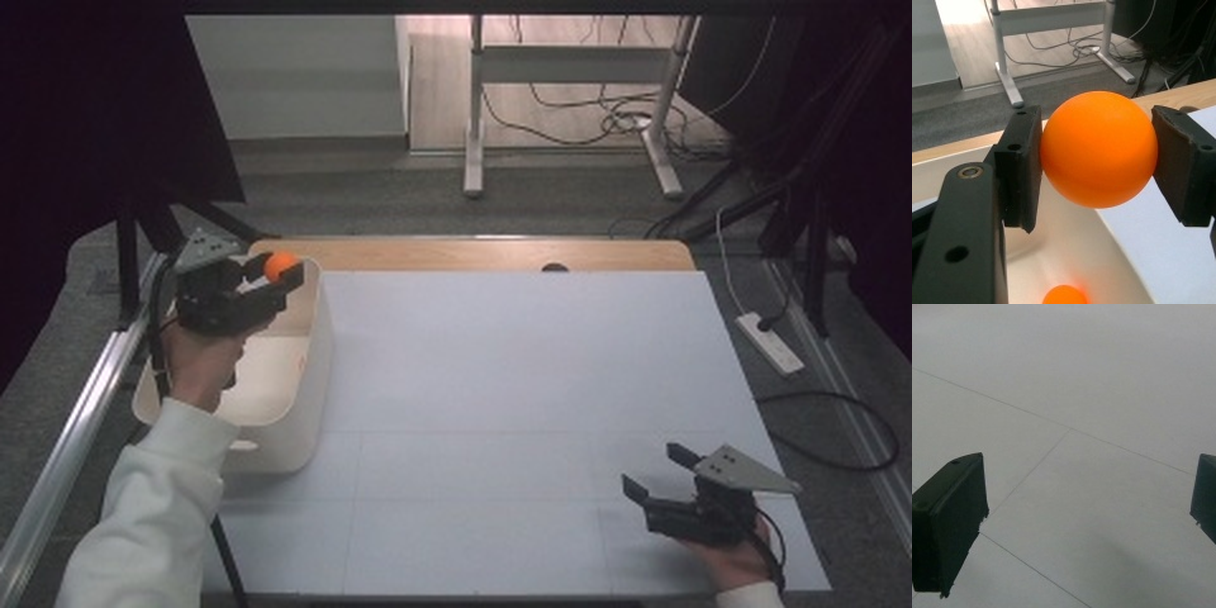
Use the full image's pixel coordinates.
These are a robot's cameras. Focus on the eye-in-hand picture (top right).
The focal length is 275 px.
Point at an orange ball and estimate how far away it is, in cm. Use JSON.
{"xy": [1098, 148], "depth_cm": 9.7}
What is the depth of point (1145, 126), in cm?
10.4
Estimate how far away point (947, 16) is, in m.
2.58
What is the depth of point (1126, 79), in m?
1.88
